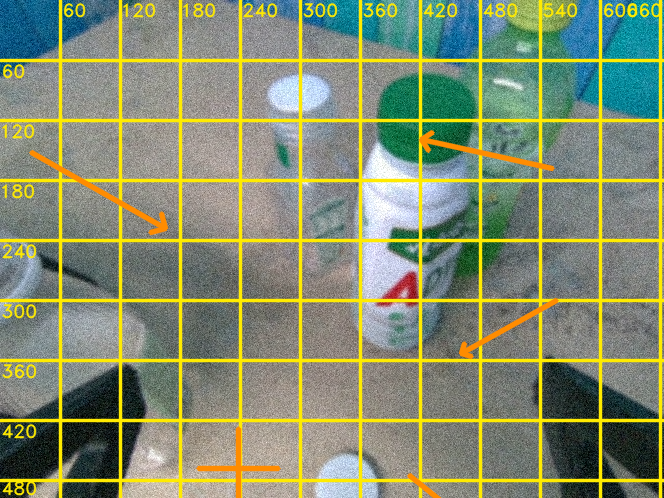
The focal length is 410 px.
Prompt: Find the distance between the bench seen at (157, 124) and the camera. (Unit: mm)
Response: ~489mm

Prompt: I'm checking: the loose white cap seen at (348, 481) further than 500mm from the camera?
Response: no

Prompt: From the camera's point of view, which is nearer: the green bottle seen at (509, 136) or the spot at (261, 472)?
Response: the green bottle seen at (509, 136)

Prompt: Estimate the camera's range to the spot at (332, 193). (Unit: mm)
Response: ~285mm

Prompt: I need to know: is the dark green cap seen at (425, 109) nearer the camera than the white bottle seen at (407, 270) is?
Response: yes

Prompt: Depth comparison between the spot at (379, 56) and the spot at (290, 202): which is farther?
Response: the spot at (379, 56)

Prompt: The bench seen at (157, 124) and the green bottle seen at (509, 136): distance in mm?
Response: ~418mm

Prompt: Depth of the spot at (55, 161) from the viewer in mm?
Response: ~458mm

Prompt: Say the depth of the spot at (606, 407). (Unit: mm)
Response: ~70mm

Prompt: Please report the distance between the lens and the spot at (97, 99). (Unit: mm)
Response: ~526mm

